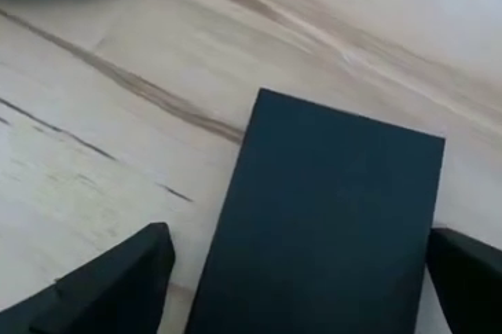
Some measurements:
[request] How far apart are the jaw tips and the flat black strip near (321, 257)?
[reply] 15 mm.
